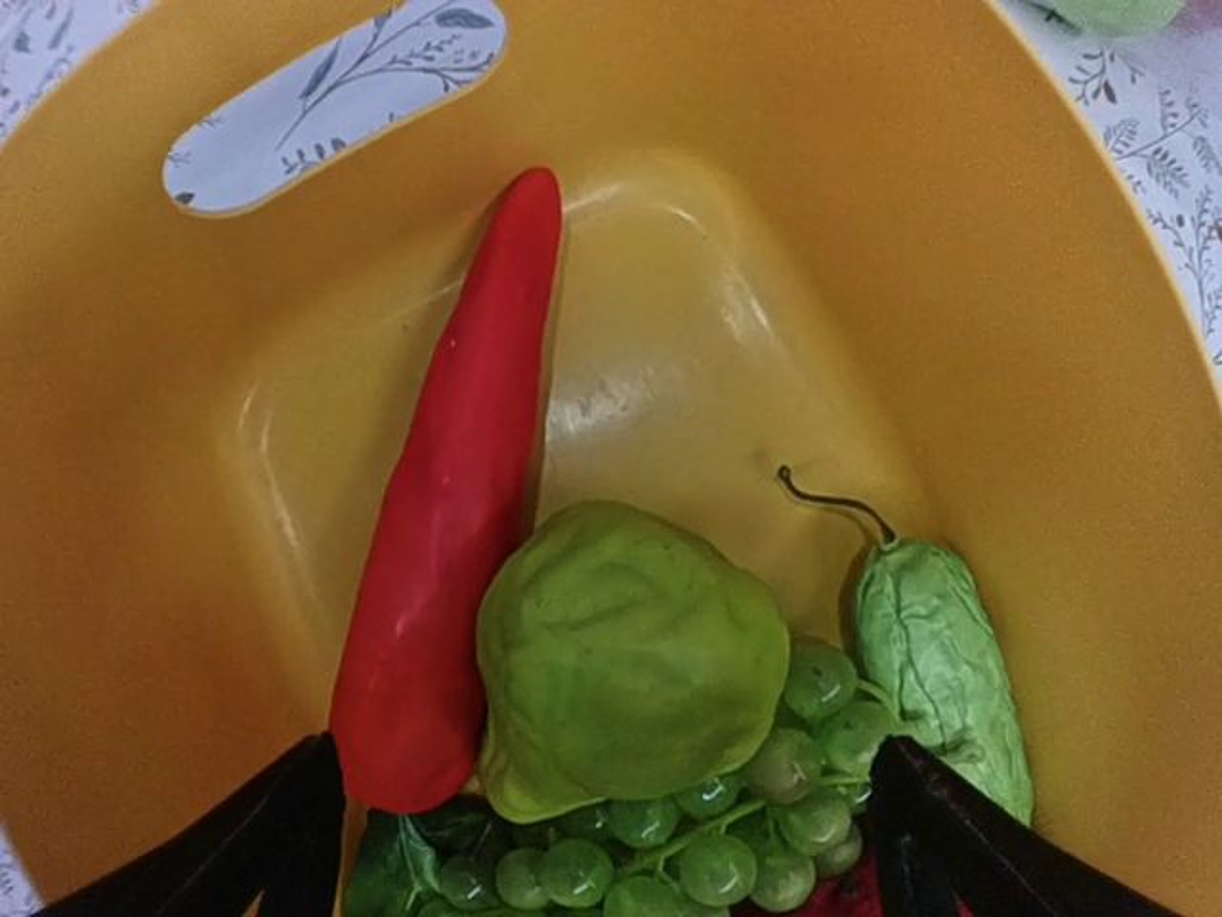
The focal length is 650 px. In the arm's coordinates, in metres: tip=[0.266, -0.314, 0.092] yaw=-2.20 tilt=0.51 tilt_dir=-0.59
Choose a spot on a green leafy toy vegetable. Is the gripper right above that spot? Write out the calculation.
Green leafy toy vegetable: at (631, 650)
Where the gripper would land: (610, 740)
Error right in the image: about 0.003 m
Error up in the image: about 0.017 m
Image right, in the arm's axes = (cos(yaw), sin(yaw)) = (cos(-2.20), sin(-2.20)) = (-0.589, -0.808)
Image up, in the arm's axes = (-sin(yaw), cos(yaw)) = (0.808, -0.589)
Move = error right * image right + error up * image up = 0.003 * (-0.589, -0.808) + 0.017 * (0.808, -0.589) = (0.012, -0.012) m
Goal = tip + move = (0.266, -0.314) + (0.012, -0.012) = (0.278, -0.326) m
Distance to move = sqrt(0.012^2 + (-0.012)^2) = 0.017 m
Lined up (within 0.02 m)? 0.017 < 0.02, so yes
